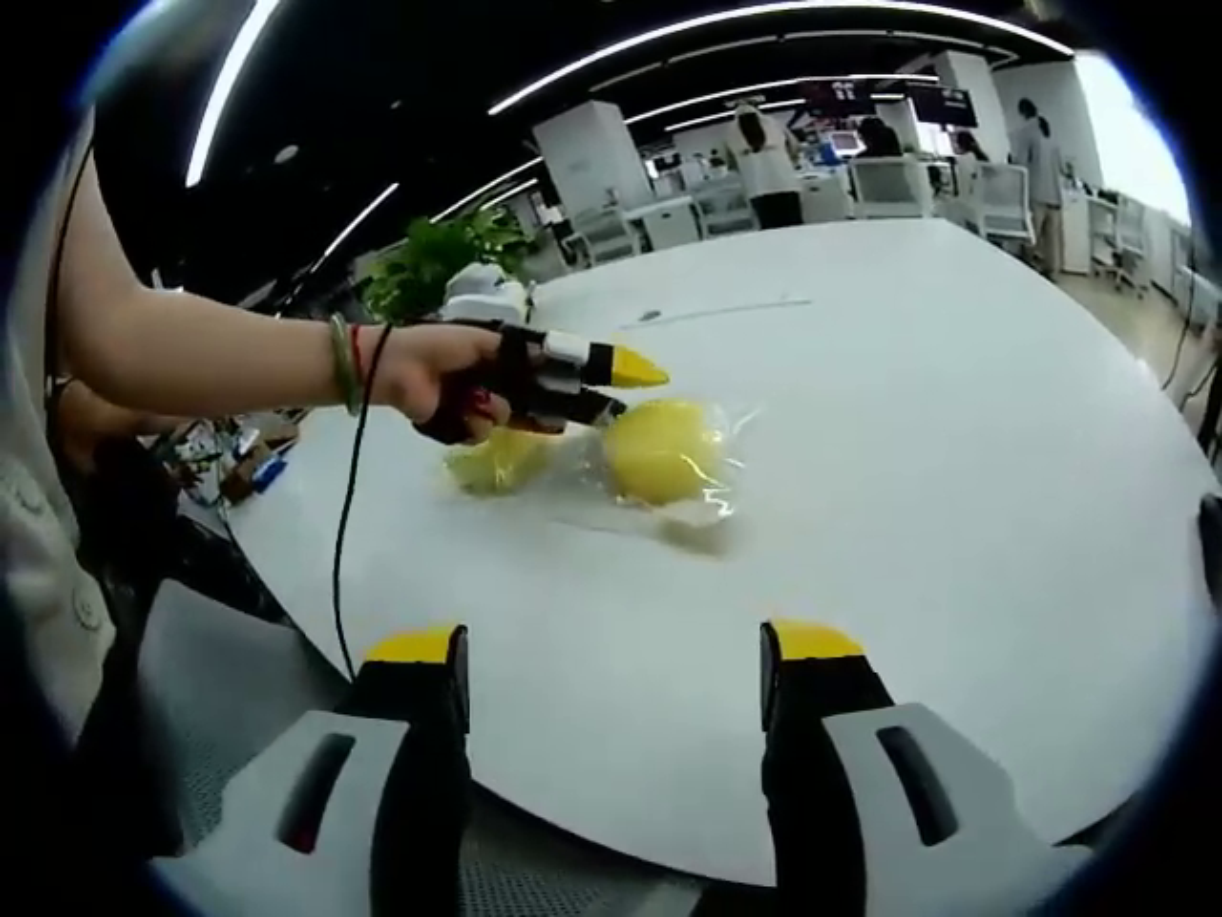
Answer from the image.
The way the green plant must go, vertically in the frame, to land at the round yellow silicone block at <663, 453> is down.
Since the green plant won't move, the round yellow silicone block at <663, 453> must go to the left in the image to meet it.
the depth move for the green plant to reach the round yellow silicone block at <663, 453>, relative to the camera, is closer
